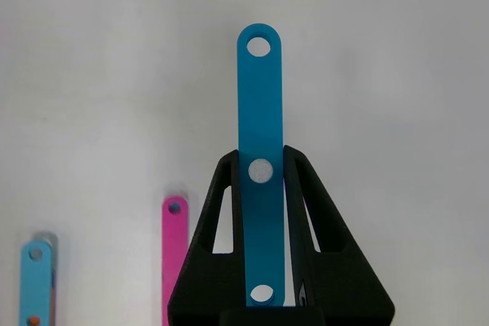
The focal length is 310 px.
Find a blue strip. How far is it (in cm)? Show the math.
Pixel: (36, 267)
Edge pixels: (20, 286), (52, 287)
Apparent span = sqrt((52 - 20)**2 + (287 - 286)**2) = 32 px
True span ~ 2.2 cm
Depth = focal length * true span / apparent span = 310 * 2.2 / 32 = 21.3 cm
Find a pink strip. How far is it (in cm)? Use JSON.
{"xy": [173, 218], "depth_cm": 23.3}
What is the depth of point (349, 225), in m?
0.26
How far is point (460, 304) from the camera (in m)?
0.28
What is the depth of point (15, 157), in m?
0.22
